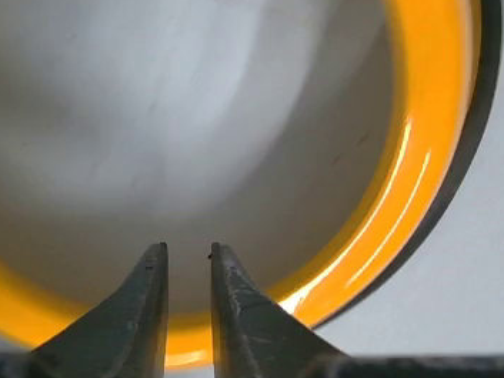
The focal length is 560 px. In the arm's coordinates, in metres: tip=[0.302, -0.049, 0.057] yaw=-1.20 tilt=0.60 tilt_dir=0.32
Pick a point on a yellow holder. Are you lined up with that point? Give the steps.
Yellow holder: pixel (437, 87)
Where the gripper would land if lowered vertically: (182, 204)
Gap right in the image ≈ 0.066 m
Gap up in the image ≈ 0.043 m
Image right, in the arm's axes = (cos(yaw), sin(yaw)) = (cos(-1.20), sin(-1.20)) = (0.362, -0.932)
Image up, in the arm's axes = (-sin(yaw), cos(yaw)) = (0.932, 0.362)
Move = gap right × image right + gap up × image up = 0.066 × (0.362, -0.932) + 0.043 × (0.932, 0.362) = (0.064, -0.046) m
New position = tip + move = (0.302, -0.049) + (0.064, -0.046) = (0.366, -0.095) m
Length of the move = √(0.064² + (-0.046)²) = 0.079 m
Lined up (within 0.02 m)? 0.079 ≥ 0.02, so no
